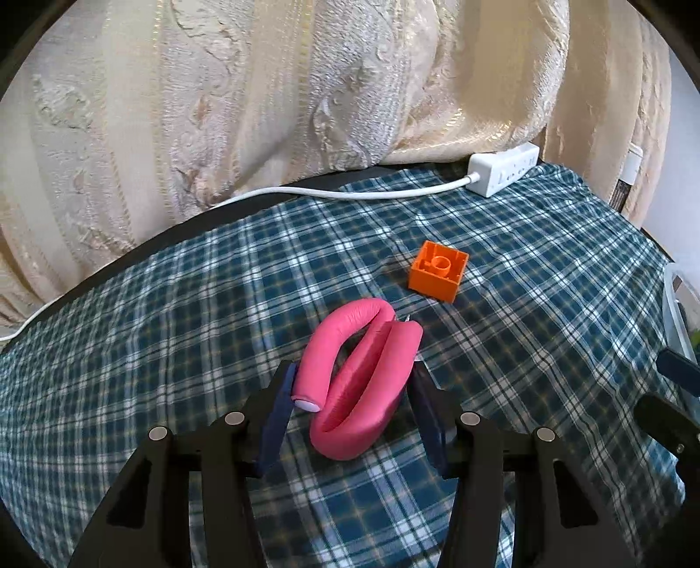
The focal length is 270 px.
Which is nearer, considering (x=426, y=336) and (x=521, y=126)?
(x=426, y=336)

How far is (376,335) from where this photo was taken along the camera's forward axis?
0.414 ft

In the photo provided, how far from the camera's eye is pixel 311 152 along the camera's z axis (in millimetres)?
257

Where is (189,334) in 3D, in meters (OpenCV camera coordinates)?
(-0.116, 0.027, 0.167)

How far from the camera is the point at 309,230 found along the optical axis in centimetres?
23.4

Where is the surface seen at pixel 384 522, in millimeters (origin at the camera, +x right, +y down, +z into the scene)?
(15, 102, 89)

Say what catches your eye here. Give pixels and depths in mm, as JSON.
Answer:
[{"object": "plaid cloth", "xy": [175, 328], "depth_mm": 171}, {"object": "pink folded foam tube", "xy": [363, 380], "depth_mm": 114}, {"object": "orange block", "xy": [438, 271], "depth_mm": 161}]

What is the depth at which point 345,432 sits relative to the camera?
0.307 ft

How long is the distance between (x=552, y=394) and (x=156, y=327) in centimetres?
27.9

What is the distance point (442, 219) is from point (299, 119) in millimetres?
165

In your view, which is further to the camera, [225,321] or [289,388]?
[225,321]

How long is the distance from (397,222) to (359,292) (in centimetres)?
8.9

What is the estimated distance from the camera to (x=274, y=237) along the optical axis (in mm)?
233

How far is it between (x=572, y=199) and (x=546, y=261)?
18.8 centimetres

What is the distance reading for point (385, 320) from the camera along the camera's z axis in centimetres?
13.3

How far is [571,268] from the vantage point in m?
0.18

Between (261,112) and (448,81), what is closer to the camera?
(261,112)

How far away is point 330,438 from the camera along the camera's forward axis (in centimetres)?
9.5
